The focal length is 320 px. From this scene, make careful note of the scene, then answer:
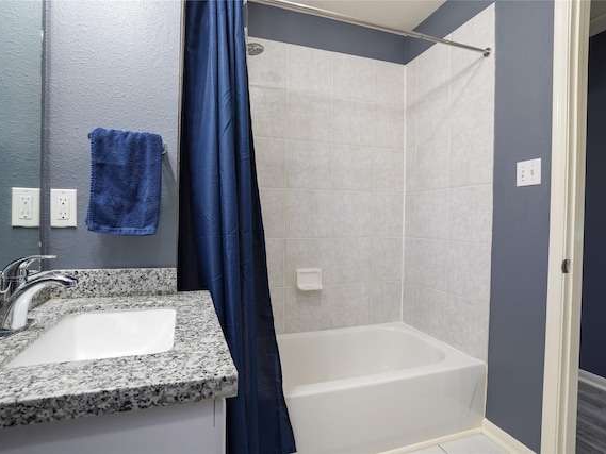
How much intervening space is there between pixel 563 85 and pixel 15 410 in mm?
1846

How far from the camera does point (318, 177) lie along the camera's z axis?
6.75 ft

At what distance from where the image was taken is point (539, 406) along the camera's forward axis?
4.54ft

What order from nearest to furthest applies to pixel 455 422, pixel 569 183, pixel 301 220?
pixel 569 183
pixel 455 422
pixel 301 220

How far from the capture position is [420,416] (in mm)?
1517

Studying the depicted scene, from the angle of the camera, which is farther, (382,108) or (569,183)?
(382,108)

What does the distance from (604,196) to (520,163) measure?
4.54 feet

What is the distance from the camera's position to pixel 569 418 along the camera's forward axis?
131 cm

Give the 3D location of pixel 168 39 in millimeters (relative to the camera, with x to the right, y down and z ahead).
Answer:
(-477, -665, 1145)

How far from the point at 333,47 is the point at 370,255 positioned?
138 cm

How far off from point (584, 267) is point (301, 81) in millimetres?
2403

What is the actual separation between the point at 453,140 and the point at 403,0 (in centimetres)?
90

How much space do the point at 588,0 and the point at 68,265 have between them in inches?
84.7

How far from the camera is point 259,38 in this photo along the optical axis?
1.94 m

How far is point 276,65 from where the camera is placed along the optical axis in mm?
1962

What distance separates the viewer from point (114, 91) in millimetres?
1087

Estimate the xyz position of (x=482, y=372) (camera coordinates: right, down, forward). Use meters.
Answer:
(0.90, 0.73, 1.64)

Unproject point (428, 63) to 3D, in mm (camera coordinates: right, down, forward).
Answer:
(792, -1037, 2056)

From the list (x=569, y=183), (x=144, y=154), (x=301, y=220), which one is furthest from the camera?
(x=301, y=220)

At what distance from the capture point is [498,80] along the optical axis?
159cm

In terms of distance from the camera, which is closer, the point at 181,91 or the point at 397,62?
the point at 181,91

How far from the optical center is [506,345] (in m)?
1.54

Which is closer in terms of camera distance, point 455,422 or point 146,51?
point 146,51
